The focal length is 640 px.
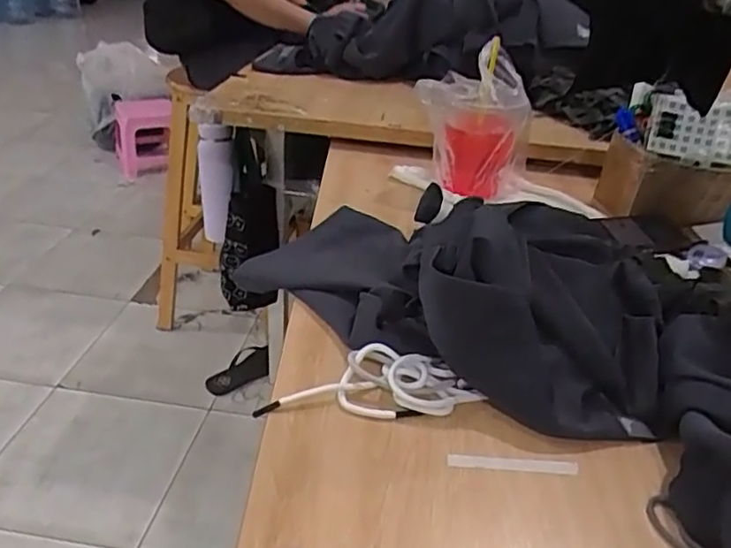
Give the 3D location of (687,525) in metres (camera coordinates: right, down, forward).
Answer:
(0.221, 0.172, 0.437)

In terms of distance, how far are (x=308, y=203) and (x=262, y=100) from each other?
336mm

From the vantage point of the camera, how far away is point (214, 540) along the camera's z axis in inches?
49.91

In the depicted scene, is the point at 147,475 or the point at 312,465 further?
the point at 147,475

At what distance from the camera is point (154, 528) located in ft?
4.29

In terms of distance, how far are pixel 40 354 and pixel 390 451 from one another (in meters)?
1.54

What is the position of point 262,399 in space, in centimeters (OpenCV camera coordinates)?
(-26.0, 31.6, 159.9)

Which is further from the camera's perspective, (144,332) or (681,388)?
(144,332)

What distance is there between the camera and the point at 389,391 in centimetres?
53.9

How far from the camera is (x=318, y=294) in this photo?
654mm

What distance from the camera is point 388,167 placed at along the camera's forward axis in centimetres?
97.3

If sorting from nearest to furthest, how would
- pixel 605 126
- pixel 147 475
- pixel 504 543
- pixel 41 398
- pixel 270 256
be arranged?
pixel 504 543
pixel 270 256
pixel 605 126
pixel 147 475
pixel 41 398

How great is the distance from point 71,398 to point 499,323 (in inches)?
55.50

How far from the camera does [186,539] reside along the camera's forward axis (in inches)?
50.05

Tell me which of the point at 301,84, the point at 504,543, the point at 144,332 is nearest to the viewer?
the point at 504,543

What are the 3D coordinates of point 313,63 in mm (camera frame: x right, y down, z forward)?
(-103, -417, 1261)

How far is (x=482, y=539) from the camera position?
432 millimetres

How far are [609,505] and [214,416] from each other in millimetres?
1259

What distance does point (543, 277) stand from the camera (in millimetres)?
554

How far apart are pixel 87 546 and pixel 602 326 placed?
1.13 m

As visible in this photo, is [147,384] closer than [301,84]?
No

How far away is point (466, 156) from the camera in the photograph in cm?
86.9

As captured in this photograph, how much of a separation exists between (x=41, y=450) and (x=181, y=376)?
36.5 centimetres
